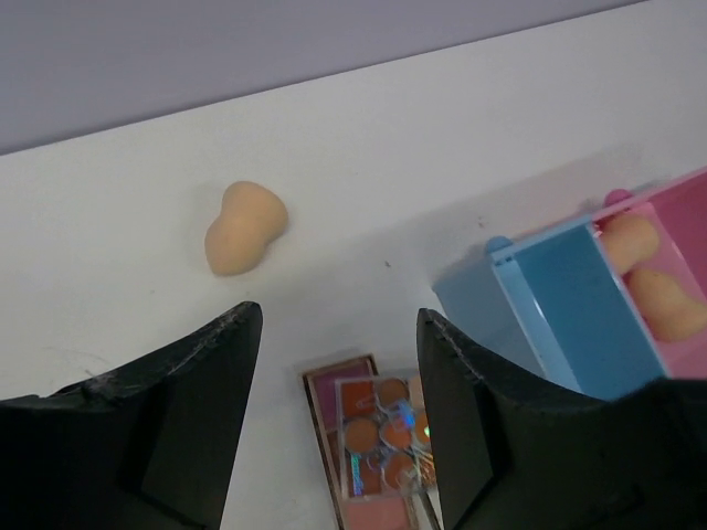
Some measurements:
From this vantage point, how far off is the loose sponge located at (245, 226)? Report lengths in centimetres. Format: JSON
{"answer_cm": 23.6}
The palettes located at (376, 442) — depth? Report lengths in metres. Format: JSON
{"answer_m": 0.240}
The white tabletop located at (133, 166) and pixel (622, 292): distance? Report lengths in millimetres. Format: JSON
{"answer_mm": 297}
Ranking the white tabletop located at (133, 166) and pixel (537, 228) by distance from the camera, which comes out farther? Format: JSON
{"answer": "pixel (537, 228)"}
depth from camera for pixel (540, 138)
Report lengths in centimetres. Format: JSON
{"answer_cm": 35.4}
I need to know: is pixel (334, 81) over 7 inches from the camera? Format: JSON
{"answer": true}
